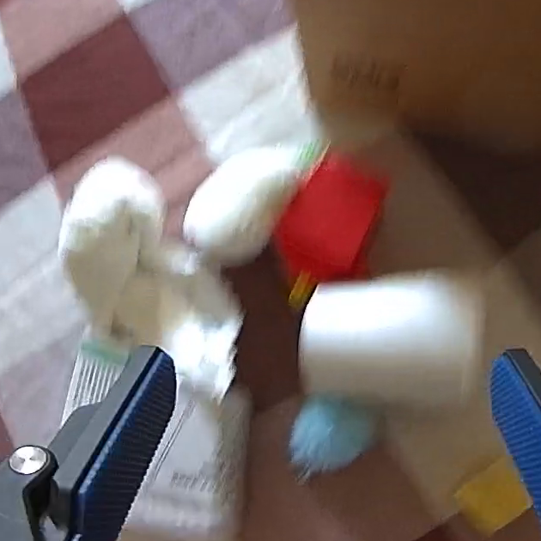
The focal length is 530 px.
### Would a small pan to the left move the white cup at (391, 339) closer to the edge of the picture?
yes

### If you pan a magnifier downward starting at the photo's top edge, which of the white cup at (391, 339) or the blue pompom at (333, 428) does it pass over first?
the white cup

